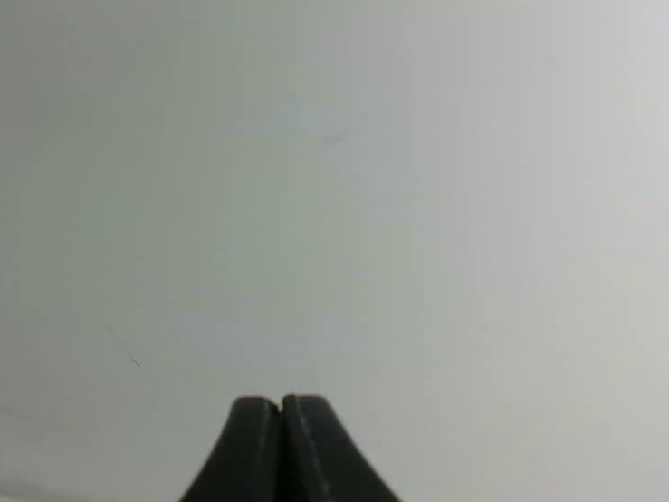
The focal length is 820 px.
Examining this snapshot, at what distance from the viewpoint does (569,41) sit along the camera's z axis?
0.812 m

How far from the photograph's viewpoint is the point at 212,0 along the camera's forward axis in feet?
2.758

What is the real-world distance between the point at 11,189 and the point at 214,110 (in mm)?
245

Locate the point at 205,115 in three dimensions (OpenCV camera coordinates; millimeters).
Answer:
(-134, -142, 851)

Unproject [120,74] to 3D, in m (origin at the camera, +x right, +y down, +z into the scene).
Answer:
(-0.226, -0.187, 0.855)

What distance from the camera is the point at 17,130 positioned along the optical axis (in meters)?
0.870

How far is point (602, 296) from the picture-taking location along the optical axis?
2.672 ft

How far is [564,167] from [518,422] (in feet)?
0.825

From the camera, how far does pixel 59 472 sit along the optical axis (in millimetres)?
904

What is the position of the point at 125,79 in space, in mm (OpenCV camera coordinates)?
(-221, -182, 854)

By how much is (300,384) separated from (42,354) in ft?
0.967

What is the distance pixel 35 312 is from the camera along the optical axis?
0.891 metres

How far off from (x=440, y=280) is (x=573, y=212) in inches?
5.54

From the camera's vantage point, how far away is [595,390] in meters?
0.815

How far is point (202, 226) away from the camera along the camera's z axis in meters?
0.860

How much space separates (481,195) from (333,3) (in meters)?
0.243

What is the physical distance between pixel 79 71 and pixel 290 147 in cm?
24.3

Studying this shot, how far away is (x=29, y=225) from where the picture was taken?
2.890ft
